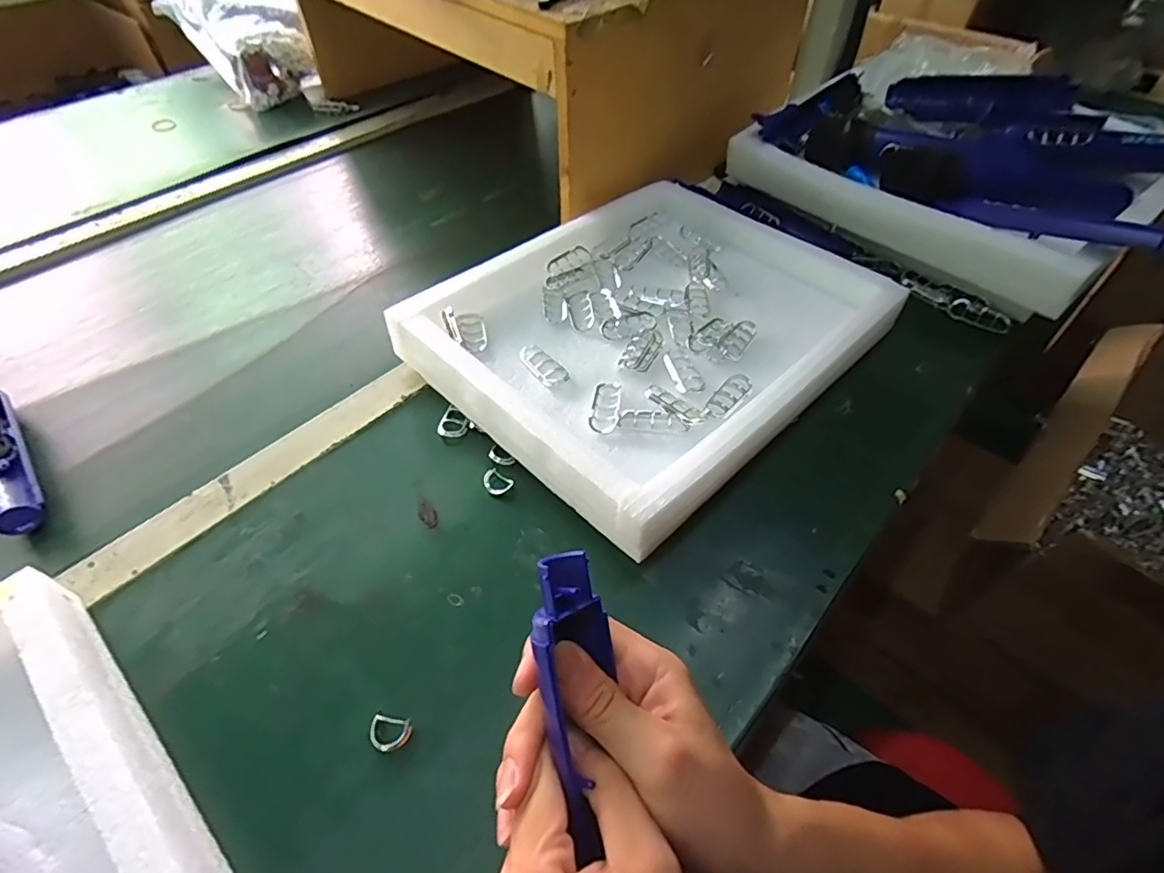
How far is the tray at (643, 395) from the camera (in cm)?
49.9
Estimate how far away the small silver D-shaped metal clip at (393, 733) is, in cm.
31.8
